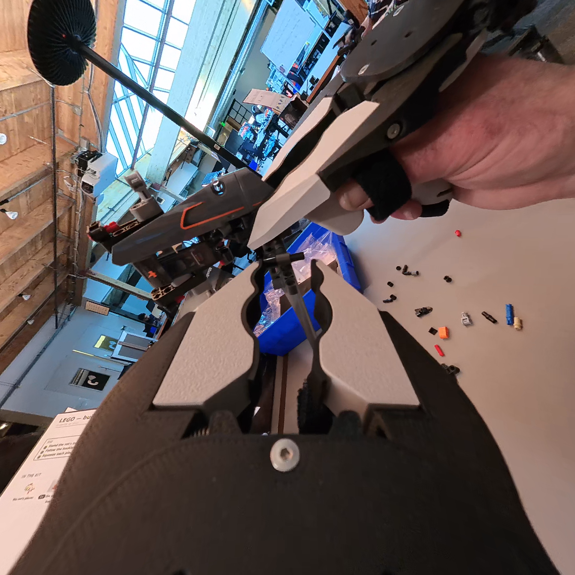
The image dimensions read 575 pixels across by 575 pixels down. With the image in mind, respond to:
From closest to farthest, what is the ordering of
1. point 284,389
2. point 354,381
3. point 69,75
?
point 354,381
point 284,389
point 69,75

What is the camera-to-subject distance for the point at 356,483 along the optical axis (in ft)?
0.149

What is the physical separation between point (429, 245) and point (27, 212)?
593.6 cm

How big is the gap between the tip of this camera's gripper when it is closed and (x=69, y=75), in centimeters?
178.9

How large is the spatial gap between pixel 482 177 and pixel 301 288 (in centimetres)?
47.2

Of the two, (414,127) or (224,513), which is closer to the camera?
(224,513)

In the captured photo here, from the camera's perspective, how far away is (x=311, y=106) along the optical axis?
16.8cm

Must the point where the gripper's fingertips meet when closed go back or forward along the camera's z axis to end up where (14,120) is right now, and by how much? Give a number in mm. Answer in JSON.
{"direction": "forward", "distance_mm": 2835}

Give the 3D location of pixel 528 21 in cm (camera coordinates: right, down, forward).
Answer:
(142.0, -156.4, 142.0)

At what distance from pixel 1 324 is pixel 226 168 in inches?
222.99

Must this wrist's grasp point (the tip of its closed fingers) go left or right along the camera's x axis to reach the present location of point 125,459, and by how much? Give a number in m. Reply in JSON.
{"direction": "left", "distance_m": 0.035}

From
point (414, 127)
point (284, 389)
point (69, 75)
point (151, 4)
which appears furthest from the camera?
point (151, 4)

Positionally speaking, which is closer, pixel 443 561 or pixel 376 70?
pixel 443 561

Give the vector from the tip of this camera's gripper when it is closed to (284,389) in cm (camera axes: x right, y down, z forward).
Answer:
(-0.6, 24.3, 38.8)

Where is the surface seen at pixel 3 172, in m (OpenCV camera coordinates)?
(-3.624, -1.468, 3.075)

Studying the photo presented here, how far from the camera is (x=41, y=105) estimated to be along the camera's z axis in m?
3.240

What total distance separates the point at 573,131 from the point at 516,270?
22.1 centimetres

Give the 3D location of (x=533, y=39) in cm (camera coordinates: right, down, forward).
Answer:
(34.8, -35.2, 34.2)

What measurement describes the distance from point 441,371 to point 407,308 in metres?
0.336

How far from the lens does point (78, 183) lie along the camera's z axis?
4.275 m

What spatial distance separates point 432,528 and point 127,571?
0.048m

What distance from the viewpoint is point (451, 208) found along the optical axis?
390mm

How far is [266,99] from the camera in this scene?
1847 millimetres

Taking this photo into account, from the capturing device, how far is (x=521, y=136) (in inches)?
4.49

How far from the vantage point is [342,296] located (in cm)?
10.2

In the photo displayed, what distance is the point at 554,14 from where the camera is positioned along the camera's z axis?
130.1 cm

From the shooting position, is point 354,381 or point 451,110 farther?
point 451,110
